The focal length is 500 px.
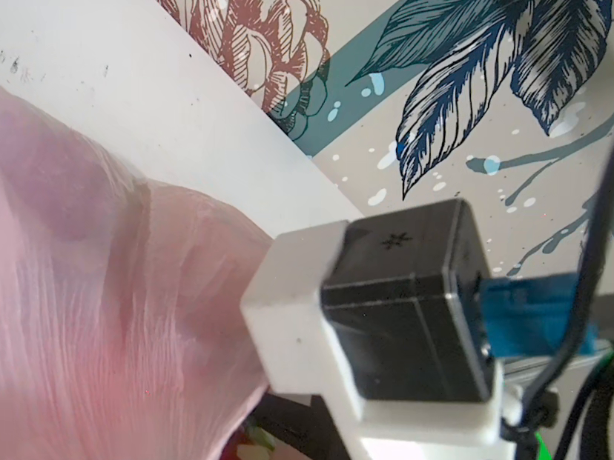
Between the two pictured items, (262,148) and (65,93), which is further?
(262,148)

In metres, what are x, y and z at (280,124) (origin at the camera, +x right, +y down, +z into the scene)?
(-0.038, -0.119, 0.640)

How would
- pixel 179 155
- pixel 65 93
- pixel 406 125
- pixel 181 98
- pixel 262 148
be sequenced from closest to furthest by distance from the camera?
pixel 65 93 → pixel 179 155 → pixel 181 98 → pixel 262 148 → pixel 406 125

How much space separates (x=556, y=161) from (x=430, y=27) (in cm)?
25.1

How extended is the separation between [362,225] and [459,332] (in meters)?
0.03

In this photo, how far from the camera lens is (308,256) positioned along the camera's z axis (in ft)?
0.39

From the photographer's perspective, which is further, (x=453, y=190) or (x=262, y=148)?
(x=453, y=190)

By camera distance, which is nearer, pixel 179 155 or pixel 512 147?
pixel 179 155

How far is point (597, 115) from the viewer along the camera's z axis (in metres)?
0.70

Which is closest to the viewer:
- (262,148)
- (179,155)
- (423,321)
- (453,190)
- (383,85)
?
(423,321)

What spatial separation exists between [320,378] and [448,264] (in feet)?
0.12

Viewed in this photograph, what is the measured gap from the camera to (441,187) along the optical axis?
0.75m

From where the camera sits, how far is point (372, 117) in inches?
25.86

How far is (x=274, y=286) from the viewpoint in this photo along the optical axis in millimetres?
114

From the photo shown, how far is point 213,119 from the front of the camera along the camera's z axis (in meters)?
0.49

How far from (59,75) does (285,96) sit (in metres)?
0.32

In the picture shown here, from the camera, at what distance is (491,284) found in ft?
0.40

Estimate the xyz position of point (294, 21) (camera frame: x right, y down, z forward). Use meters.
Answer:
(-0.020, -0.203, 0.562)

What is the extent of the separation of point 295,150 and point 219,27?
0.16 metres

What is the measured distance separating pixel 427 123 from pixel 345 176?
108mm

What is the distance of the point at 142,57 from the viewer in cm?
43.4

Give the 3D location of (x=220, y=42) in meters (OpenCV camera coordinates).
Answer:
(-0.097, -0.190, 0.559)

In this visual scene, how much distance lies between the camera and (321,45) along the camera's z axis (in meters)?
0.59
